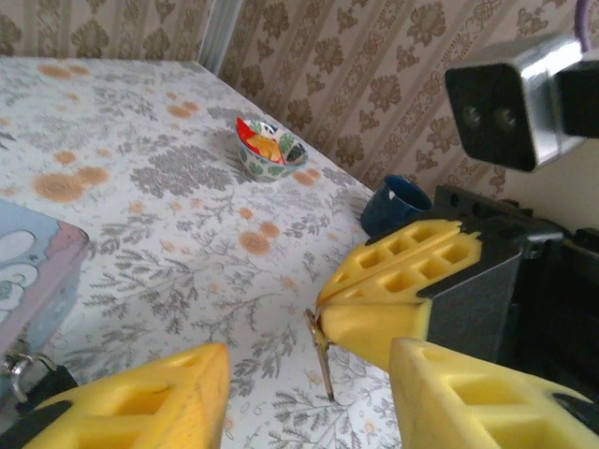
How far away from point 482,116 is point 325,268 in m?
0.366

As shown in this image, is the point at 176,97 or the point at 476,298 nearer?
the point at 476,298

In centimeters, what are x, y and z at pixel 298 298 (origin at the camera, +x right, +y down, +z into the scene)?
(-0.5, 8.5, 42.0)

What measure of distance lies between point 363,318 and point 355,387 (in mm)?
276

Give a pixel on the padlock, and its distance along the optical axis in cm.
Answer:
(37, 383), 22.7 cm

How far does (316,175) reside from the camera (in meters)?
0.671

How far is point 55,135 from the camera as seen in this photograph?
1.441 feet

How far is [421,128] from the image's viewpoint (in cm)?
69.5

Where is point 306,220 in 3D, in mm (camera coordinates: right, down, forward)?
(6, -7, 548)

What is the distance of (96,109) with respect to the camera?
20.28 inches

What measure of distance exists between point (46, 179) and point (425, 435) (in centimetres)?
44.0

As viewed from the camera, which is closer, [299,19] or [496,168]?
[496,168]

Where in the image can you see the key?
[324, 360]

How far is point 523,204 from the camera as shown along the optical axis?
0.164 metres

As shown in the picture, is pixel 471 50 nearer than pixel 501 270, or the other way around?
pixel 501 270

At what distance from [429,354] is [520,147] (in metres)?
0.083

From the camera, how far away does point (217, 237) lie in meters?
0.435

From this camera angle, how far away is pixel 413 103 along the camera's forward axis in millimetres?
687

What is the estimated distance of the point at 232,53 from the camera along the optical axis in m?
0.841
